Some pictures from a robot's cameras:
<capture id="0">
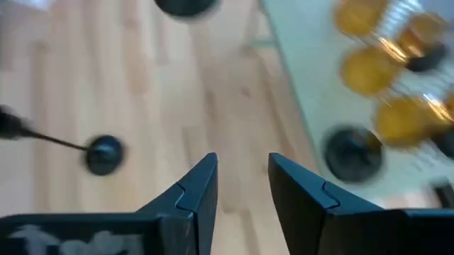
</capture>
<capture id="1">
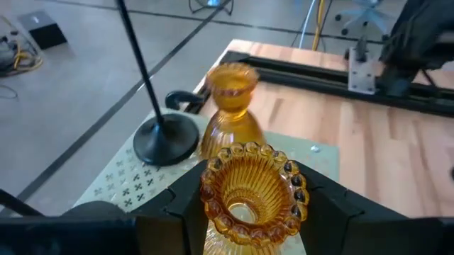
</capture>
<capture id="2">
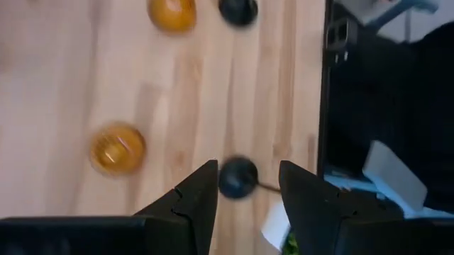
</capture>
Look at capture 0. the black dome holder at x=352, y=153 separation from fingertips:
0.196 meters
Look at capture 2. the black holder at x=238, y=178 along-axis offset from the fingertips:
0.199 meters
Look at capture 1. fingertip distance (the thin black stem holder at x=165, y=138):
0.136 meters
